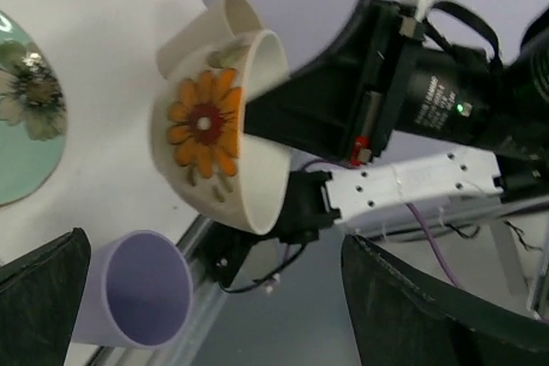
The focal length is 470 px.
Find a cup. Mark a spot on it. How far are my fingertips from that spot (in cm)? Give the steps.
Where the fingertips would meet: pixel (212, 242), depth ≈ 14.9 cm
Cup: pixel (136, 301), depth ≈ 39.6 cm
Ahead = object depth - fingertip depth = 39.6 - 14.9 = 24.7 cm
Right of the fingertips ≈ -7.5 cm
Down from the fingertips ≈ 8.0 cm
Total distance = sqrt(ahead^2 + right^2 + down^2) = sqrt(24.7^2 + (-7.5)^2 + 8.0^2) = 27.0 cm
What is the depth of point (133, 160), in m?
0.539
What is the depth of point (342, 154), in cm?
29.9
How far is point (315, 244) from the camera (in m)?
0.824
